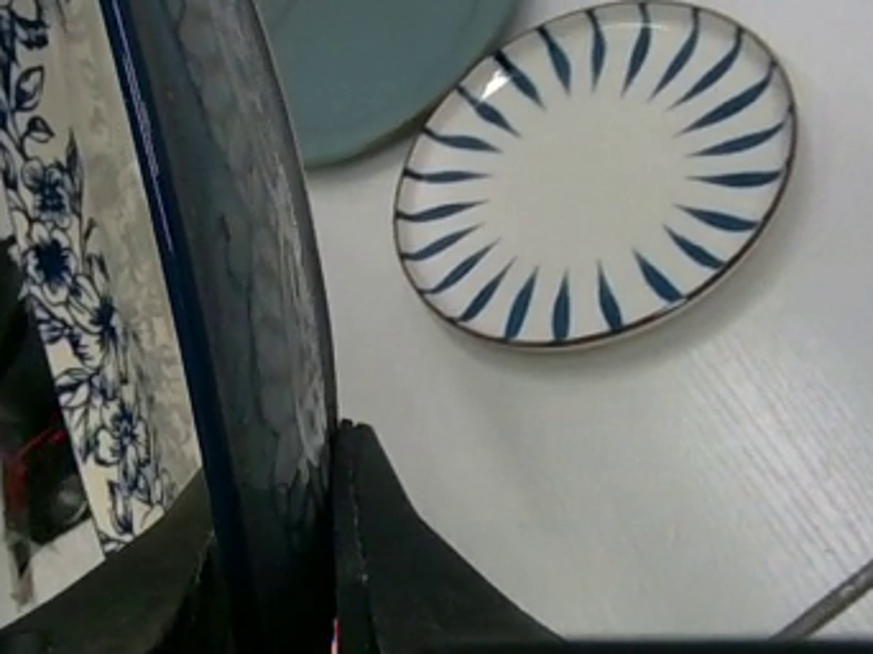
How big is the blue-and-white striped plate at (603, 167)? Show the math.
True span ≈ 20.0 cm
Edges: (418, 293), (773, 56)
Span in the image = √((773 − 418)² + (293 − 56)²) = 427 px
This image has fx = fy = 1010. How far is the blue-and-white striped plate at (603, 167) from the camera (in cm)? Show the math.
Distance from the camera = focal length × true span ÷ span in the image = 1010 × 20.0 ÷ 427 = 47.3 cm
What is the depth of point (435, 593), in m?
0.084
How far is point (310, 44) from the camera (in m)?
0.668
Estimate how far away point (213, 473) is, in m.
0.097
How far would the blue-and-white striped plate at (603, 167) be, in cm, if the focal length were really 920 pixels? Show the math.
Distance from the camera = focal length × true span ÷ span in the image = 920 × 20.0 ÷ 427 = 43.1 cm
